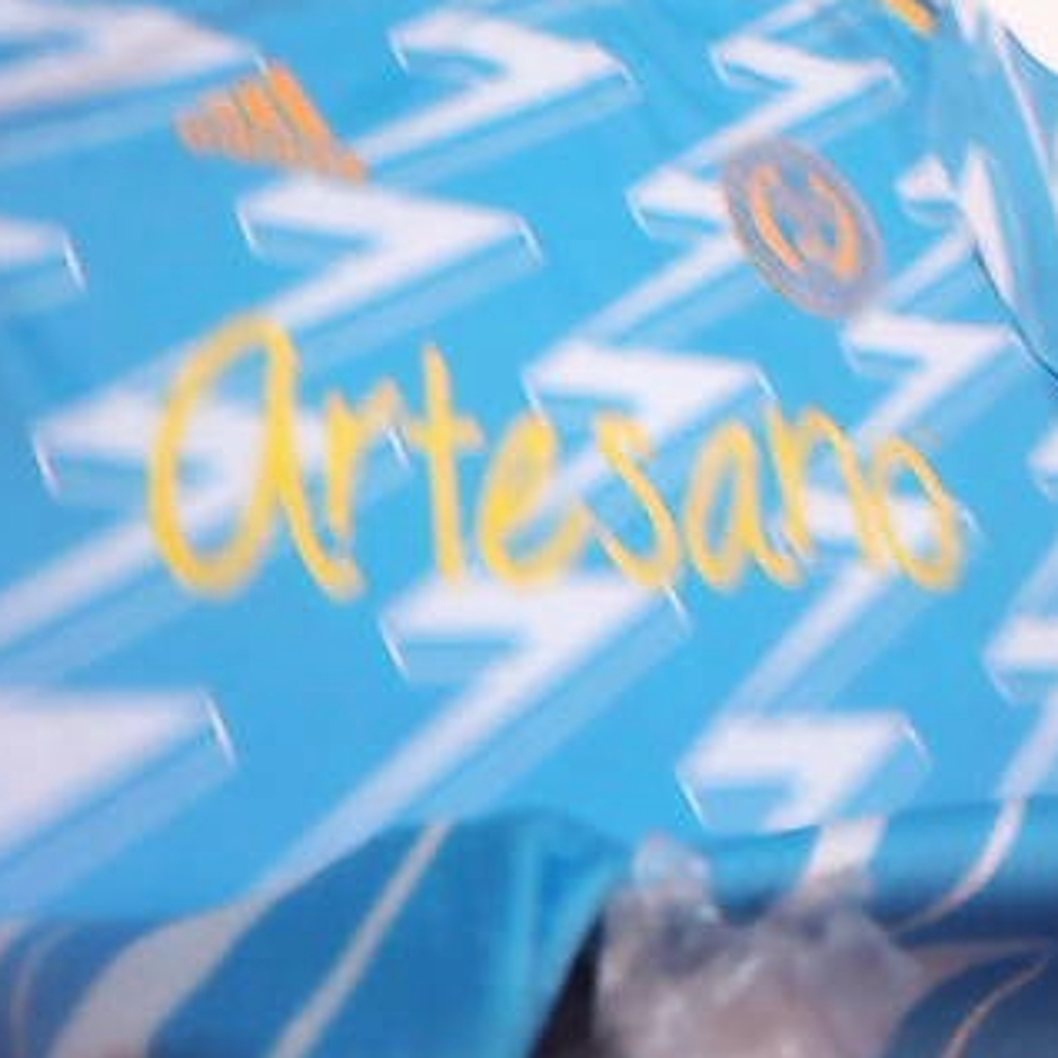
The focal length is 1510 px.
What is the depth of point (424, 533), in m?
0.40
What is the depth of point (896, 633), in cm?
48.2
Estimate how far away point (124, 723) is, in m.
0.33
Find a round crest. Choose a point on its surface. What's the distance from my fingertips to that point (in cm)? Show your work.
Where the fingertips would meet: pixel (502, 1008), depth: about 9.5 cm
Round crest: pixel (796, 221), depth: about 53.9 cm
Ahead = object depth - fingertip depth = 53.9 - 9.5 = 44.4 cm
Right of the fingertips: about 6.2 cm
Down from the fingertips: about -10.3 cm
Straight-line distance = sqrt(ahead^2 + right^2 + down^2) = sqrt(44.4^2 + 6.2^2 + (-10.3)^2) = 46.0 cm
